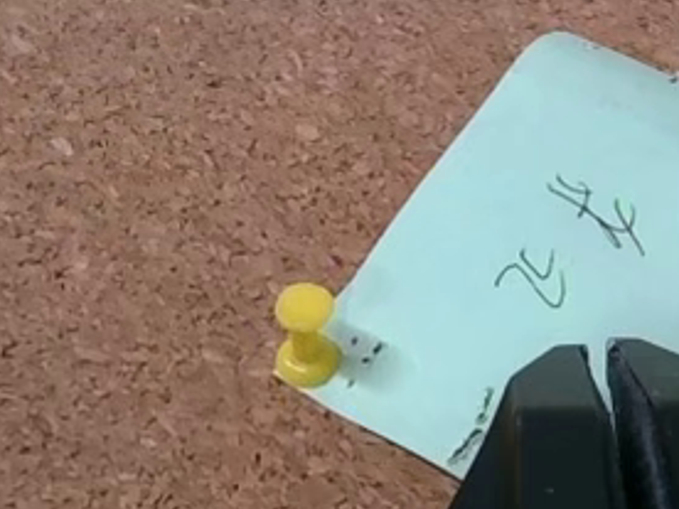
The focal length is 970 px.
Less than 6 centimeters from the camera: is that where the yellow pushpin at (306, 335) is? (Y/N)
N
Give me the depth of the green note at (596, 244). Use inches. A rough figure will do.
Roughly 5 inches
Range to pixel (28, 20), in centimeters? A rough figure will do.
Roughly 17 centimeters
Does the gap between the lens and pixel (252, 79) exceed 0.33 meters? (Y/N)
N
